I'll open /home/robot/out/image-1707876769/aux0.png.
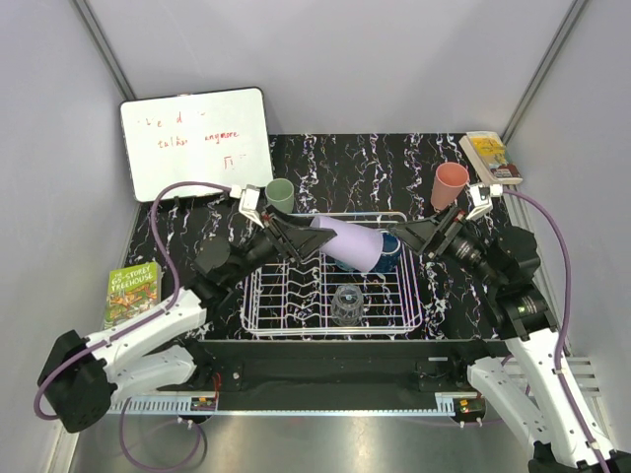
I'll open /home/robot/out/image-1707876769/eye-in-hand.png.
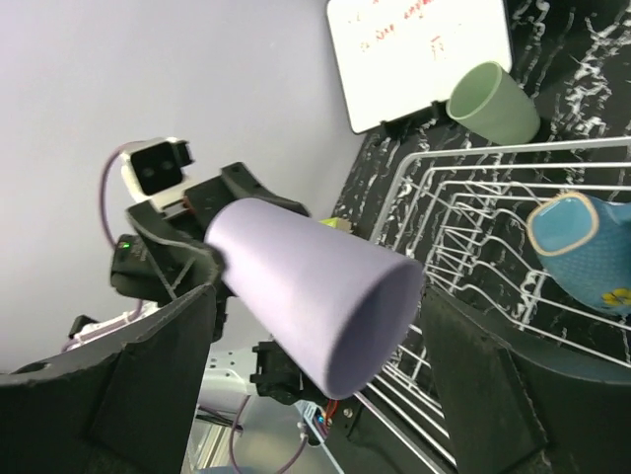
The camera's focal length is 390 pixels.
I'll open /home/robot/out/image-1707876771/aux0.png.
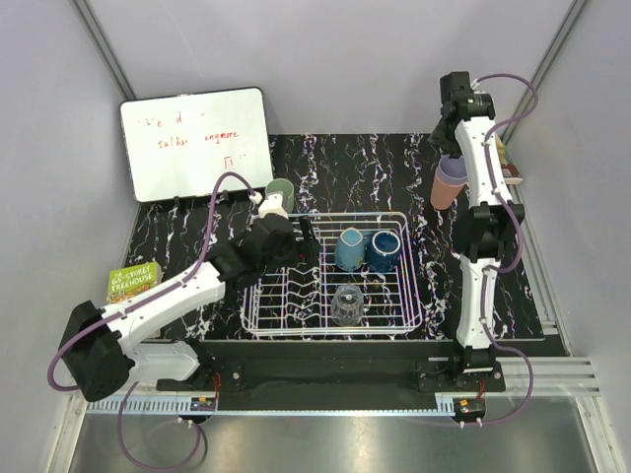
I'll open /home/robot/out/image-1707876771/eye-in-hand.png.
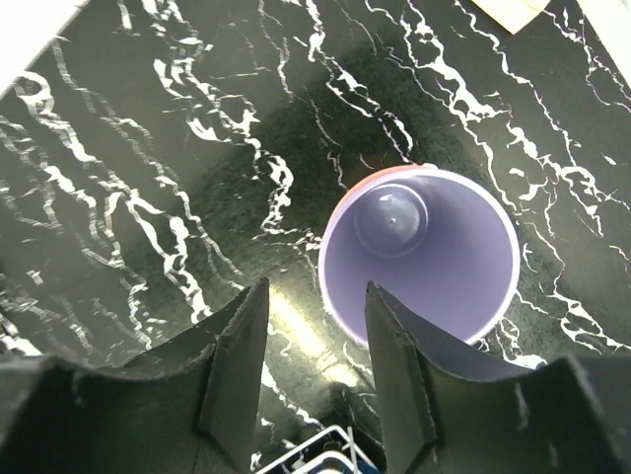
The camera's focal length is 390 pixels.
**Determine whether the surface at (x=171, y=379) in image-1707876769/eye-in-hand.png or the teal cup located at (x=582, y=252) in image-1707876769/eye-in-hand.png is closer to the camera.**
the surface at (x=171, y=379) in image-1707876769/eye-in-hand.png

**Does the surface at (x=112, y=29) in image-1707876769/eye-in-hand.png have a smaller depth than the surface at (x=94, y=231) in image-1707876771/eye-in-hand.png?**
no

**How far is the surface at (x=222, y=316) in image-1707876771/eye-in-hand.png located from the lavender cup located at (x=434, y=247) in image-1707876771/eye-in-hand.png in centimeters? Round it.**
about 20 centimetres

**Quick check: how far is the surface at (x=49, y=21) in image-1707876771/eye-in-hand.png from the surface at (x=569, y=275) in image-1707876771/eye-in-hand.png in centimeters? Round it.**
about 47 centimetres

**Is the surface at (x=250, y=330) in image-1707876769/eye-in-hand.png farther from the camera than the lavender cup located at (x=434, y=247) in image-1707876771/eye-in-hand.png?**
yes

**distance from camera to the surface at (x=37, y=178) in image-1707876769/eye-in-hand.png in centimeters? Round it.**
about 70 centimetres

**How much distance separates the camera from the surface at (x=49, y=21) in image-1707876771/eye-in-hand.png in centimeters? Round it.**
about 31 centimetres

